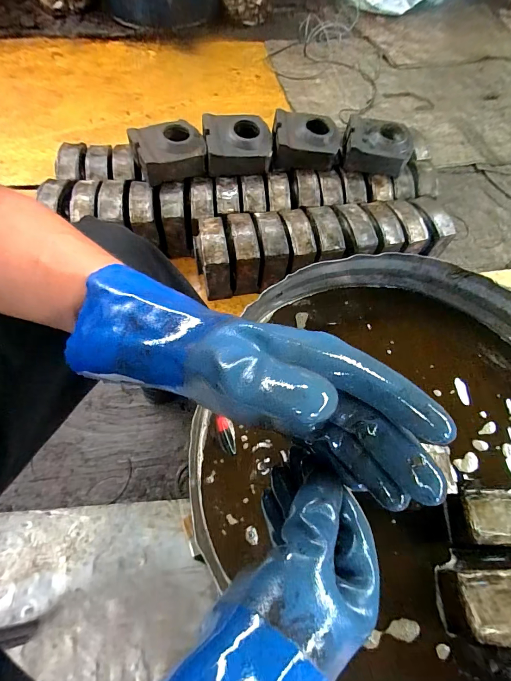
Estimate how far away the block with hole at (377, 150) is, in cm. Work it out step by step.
Opposite edges: (343, 141), (413, 152)
True size ≈ 21.0 cm
Size in pixels = √((413 − 343)² + (152 − 141)²) = 71 px
Focal length ≈ 340 px
Distance from the camera = focal length × true size ÷ size in pixels = 340 × 21.0 ÷ 71 = 100.6 cm
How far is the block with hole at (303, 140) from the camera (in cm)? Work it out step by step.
Opposite edges: (273, 141), (341, 141)
True size ≈ 19.6 cm
Size in pixels = 341 − 273 = 68 px
Distance from the camera = focal length × true size ÷ size in pixels = 340 × 19.6 ÷ 68 = 98.0 cm
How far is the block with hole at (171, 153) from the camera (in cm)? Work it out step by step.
Opposite edges: (135, 159), (205, 146)
True size ≈ 19.7 cm
Size in pixels = √((205 − 135)² + (159 − 146)²) = 71 px
Distance from the camera = focal length × true size ÷ size in pixels = 340 × 19.7 ÷ 71 = 94.3 cm
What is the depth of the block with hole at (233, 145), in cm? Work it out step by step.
Opposite edges: (205, 142), (272, 142)
True size ≈ 19.2 cm
Size in pixels = 272 − 205 = 67 px
Distance from the camera = focal length × true size ÷ size in pixels = 340 × 19.2 ÷ 67 = 97.4 cm
